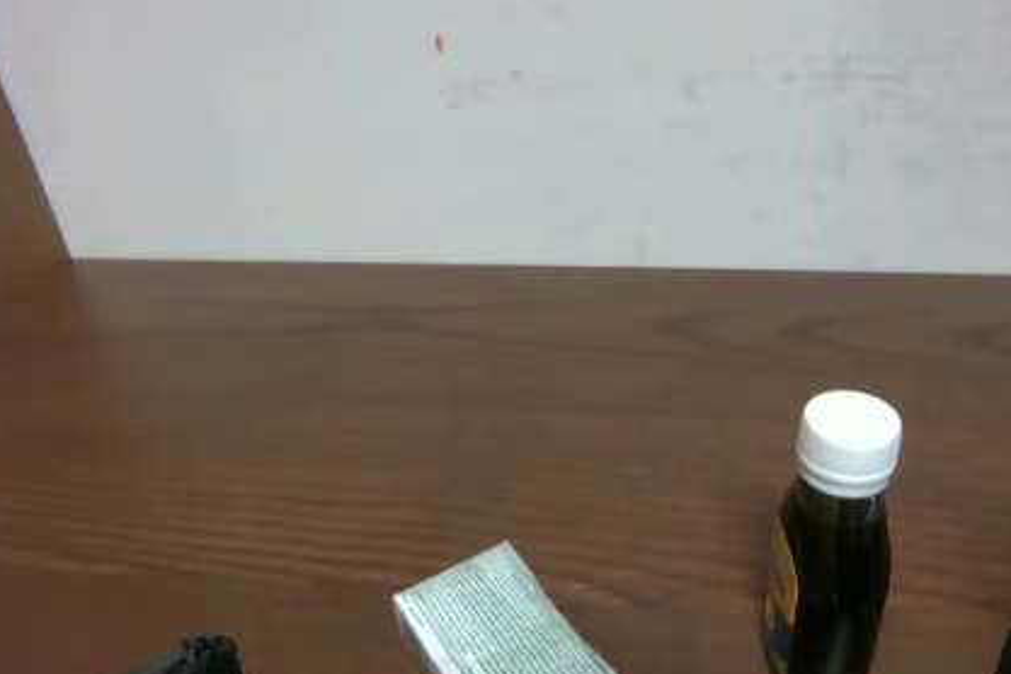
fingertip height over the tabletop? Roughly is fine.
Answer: 16 centimetres
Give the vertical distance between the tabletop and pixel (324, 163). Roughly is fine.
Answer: 8 centimetres
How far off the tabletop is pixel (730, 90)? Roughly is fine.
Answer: 13 centimetres
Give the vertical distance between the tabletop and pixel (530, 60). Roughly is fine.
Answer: 15 centimetres
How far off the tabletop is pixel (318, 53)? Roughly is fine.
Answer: 16 centimetres
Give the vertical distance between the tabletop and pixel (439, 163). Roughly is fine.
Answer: 8 centimetres
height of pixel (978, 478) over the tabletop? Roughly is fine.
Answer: 0 centimetres
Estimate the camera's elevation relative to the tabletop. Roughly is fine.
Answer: 24 centimetres
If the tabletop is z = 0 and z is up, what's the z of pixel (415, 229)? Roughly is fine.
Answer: 3 centimetres
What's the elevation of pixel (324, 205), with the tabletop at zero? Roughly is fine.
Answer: 5 centimetres
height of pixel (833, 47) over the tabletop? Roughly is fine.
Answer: 16 centimetres
